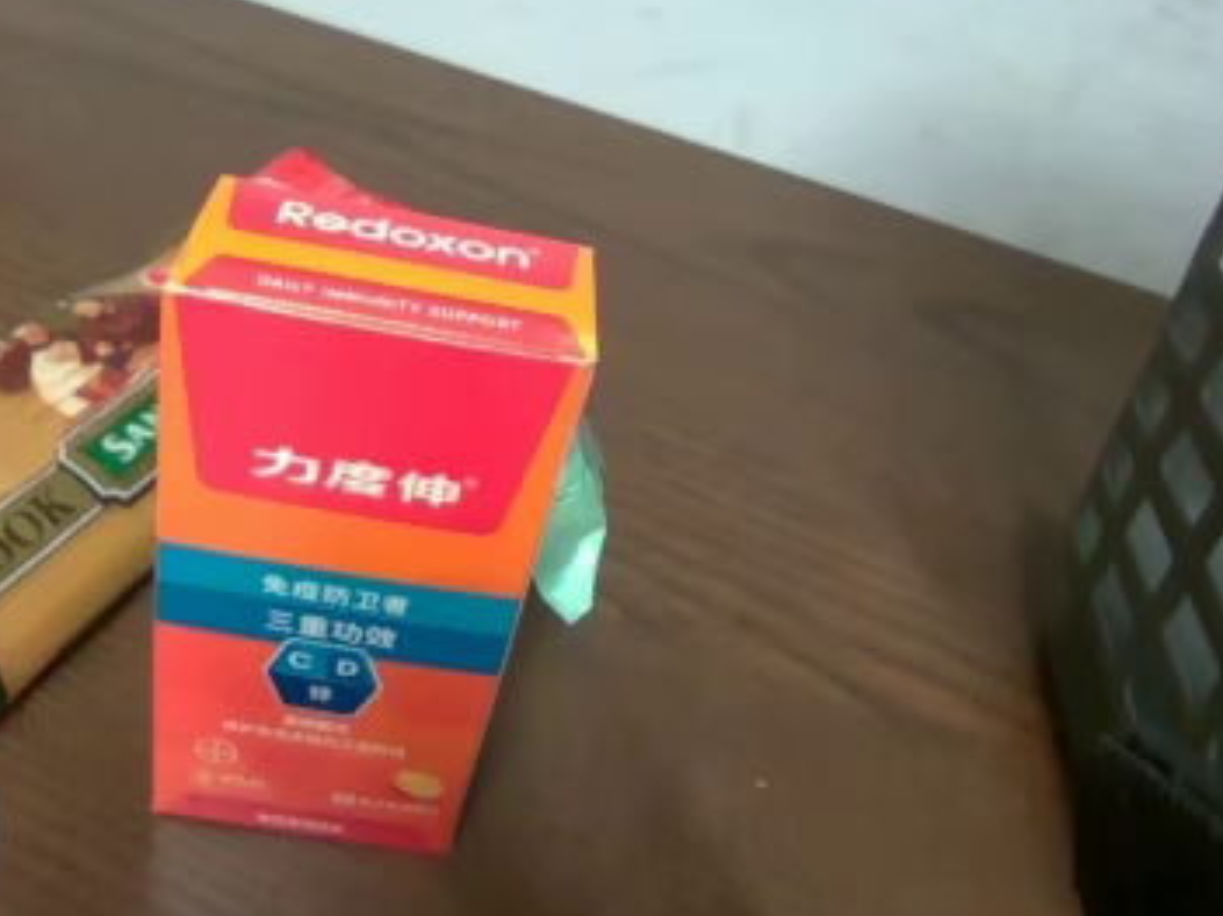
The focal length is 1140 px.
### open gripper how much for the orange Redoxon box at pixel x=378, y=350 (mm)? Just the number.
67

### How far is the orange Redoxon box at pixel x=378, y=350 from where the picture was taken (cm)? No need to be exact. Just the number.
18

